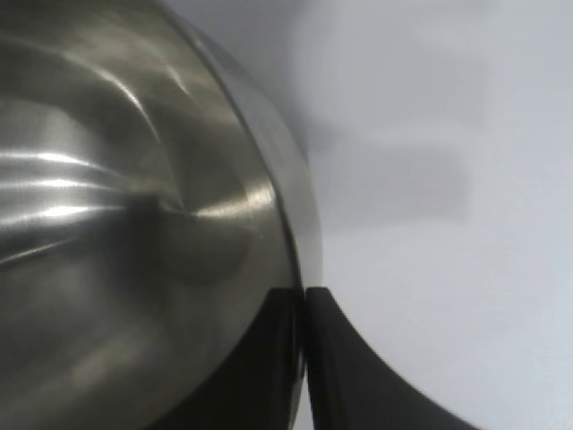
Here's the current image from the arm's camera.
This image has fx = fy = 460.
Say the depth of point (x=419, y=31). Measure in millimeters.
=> About 210 mm
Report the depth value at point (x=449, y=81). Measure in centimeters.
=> About 20.9 cm
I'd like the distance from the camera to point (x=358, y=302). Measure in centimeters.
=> About 23.5 cm
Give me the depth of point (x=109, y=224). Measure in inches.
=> About 8.4 in
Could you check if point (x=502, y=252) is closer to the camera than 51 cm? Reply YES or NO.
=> YES
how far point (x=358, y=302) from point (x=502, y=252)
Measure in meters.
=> About 0.072 m
